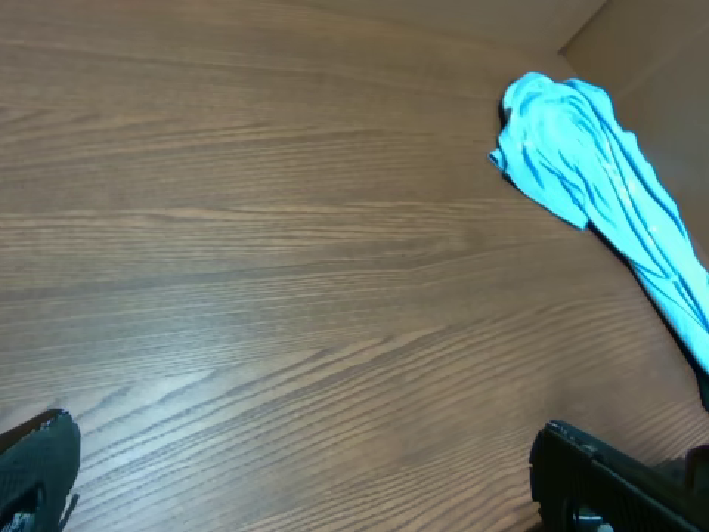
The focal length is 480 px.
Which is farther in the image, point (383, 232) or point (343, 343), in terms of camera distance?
point (383, 232)

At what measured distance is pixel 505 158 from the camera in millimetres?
743

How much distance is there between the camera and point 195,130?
505mm

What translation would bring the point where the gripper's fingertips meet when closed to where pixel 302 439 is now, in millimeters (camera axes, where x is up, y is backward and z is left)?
(-111, -302, 34)

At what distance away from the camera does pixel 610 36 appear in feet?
3.25

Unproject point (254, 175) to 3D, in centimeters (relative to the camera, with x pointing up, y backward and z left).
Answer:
(9.8, -51.3, 10.9)

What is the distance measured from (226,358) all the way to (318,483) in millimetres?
127

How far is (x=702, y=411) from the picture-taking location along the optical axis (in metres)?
0.66

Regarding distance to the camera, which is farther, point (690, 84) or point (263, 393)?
point (690, 84)

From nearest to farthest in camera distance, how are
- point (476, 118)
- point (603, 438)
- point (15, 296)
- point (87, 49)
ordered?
point (15, 296)
point (87, 49)
point (603, 438)
point (476, 118)

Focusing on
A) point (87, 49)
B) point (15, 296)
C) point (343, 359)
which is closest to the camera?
point (15, 296)

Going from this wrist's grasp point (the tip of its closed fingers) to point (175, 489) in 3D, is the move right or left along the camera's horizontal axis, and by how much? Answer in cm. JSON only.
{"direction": "left", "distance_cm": 12.0}

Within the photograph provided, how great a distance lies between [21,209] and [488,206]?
0.55 m

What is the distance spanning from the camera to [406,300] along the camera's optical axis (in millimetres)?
525

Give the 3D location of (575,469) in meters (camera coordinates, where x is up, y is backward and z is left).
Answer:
(-0.034, -0.085, -0.037)

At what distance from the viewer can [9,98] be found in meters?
0.42

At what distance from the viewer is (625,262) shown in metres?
0.76

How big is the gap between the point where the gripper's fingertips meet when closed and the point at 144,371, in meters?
0.31

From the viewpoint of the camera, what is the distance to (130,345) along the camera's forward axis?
36.7cm

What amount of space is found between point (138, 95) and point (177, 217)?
15.9 cm

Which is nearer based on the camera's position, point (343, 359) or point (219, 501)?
point (219, 501)

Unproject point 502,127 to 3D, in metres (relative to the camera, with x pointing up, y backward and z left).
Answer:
(0.223, -0.800, -0.237)

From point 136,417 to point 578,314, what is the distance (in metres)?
0.55

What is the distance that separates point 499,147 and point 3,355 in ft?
2.26

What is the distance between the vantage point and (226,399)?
38.4 centimetres

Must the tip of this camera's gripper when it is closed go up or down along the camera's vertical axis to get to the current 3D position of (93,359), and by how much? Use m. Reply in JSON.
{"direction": "down", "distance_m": 0.038}

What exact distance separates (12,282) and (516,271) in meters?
0.55
